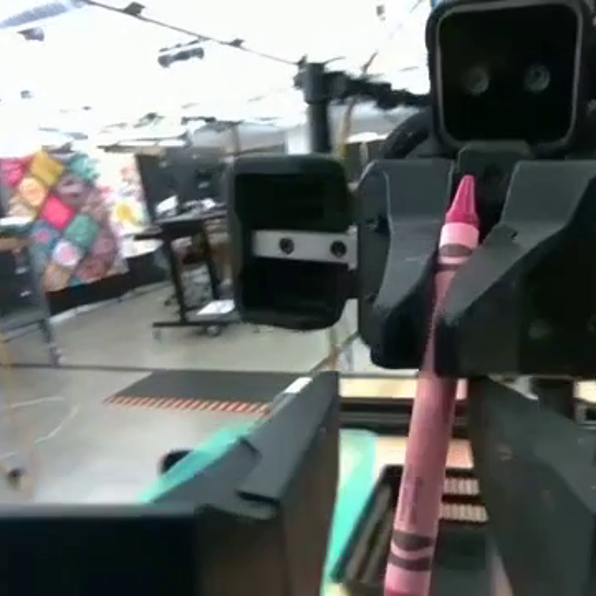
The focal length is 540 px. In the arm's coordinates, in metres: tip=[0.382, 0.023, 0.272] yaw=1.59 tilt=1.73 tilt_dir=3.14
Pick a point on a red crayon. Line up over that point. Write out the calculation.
Red crayon: pixel (409, 568)
Going straight down, the gripper lands at: (406, 396)
Gap right in the picture ≈ -0.002 m
Gap up in the picture ≈ -0.005 m
Picture right, in the arm's axes = (cos(yaw), sin(yaw)) = (cos(1.59), sin(1.59)) = (-0.019, 1.000)
Picture up, in the arm's axes = (-sin(yaw), cos(yaw)) = (-1.000, -0.019)
Move = gap right × picture right + gap up × picture up = -0.002 × (-0.019, 1.000) + (-0.005) × (-1.000, -0.019) = (0.005, -0.002) m
Goal = tip + move = (0.382, 0.023) + (0.005, -0.002) = (0.387, 0.021) m
Length of the move = √(0.005² + (-0.002)²) = 0.005 m
Lined up to begin with (within 0.02 m)? 0.005 < 0.02, so yes
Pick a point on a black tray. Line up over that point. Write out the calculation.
Black tray: pixel (464, 565)
Going straight down, the gripper lands at: (406, 396)
Gap right in the picture ≈ 0.054 m
Gap up in the picture ≈ 0.291 m (measured in the arm's xy plane; from this camera angle, the point appears below the landing spot)
Picture right, in the arm's axes = (cos(yaw), sin(yaw)) = (cos(1.59), sin(1.59)) = (-0.019, 1.000)
Picture up, in the arm's axes = (-sin(yaw), cos(yaw)) = (-1.000, -0.019)
Move = gap right × picture right + gap up × picture up = 0.054 × (-0.019, 1.000) + 0.291 × (-1.000, -0.019) = (-0.292, 0.048) m
Goal = tip + move = (0.382, 0.023) + (-0.292, 0.048) = (0.090, 0.071) m
Length of the move = √((-0.292)² + 0.048²) = 0.296 m
Lined up to begin with (within 0.02 m)? 0.296 ≥ 0.02, so no
